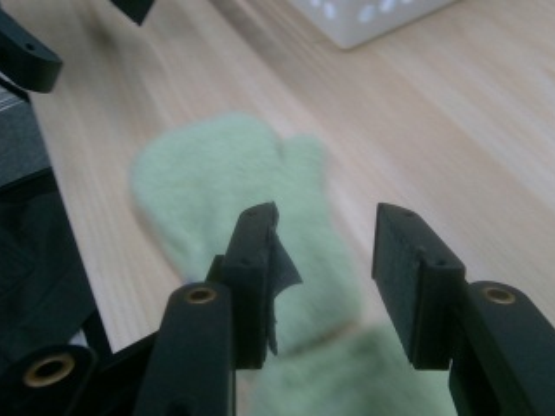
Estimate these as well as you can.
9 cm — is the mitten at (217, 174) closer than that to the camera?
no

20 cm — is the spot at pixel (533, 227) closer than that to the camera?
yes

9 cm — is the spot at pixel (292, 212) closer than that to the camera?
no

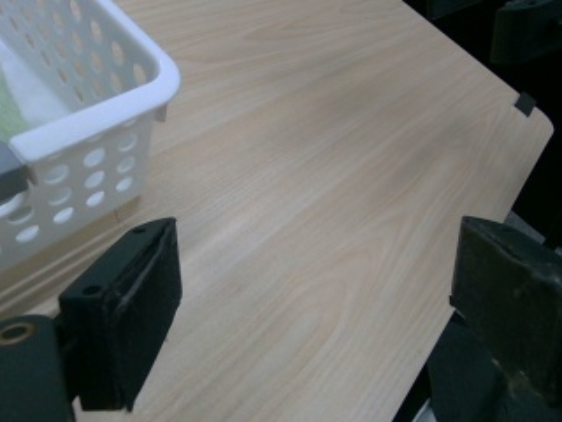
30 cm — is the spot at pixel (4, 136) closer than that to the camera?
yes

50 cm — is the spot at pixel (417, 153) closer than that to the camera?
yes

10 cm — is the spot at pixel (418, 289) closer than that to the camera?
no

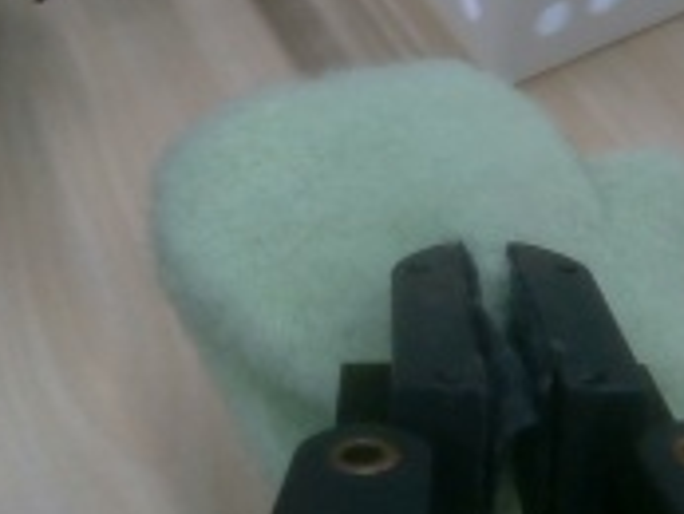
40 cm — is the spot at pixel (120, 508) closer than that to the camera?
yes

3 cm — is the spot at pixel (670, 460) closer than that to the camera?
no

10 cm — is the spot at pixel (500, 53) closer than that to the camera?
no

